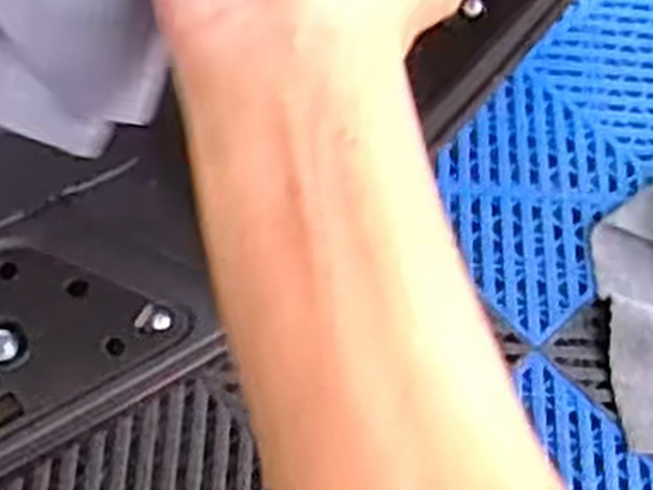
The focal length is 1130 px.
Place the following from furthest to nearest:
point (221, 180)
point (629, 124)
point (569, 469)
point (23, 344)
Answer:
1. point (629, 124)
2. point (569, 469)
3. point (23, 344)
4. point (221, 180)

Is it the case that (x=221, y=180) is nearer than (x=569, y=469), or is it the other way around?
(x=221, y=180)

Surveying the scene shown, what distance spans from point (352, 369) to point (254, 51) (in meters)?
0.08

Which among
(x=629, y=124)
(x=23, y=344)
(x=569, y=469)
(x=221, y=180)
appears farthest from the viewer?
(x=629, y=124)

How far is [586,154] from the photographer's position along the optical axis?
934mm

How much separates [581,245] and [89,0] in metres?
0.64

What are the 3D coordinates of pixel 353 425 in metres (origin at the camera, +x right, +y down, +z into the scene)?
(0.007, 0.042, 0.262)

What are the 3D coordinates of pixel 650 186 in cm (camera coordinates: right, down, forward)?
(26.5, -4.8, 90.2)

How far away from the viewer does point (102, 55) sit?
32.8cm

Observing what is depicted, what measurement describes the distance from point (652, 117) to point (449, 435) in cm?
76.3

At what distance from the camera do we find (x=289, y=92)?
267 mm

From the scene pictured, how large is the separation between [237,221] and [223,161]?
15 millimetres

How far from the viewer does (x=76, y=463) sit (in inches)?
31.25

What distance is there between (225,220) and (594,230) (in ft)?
2.18

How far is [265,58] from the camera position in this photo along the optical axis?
10.56 inches

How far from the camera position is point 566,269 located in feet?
2.89

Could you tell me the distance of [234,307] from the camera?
11.04 inches

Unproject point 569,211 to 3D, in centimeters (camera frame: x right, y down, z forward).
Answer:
(19.8, -2.7, 90.6)

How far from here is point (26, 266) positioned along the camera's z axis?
0.55 metres

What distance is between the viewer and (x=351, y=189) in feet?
0.88

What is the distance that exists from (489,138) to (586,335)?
0.622 ft
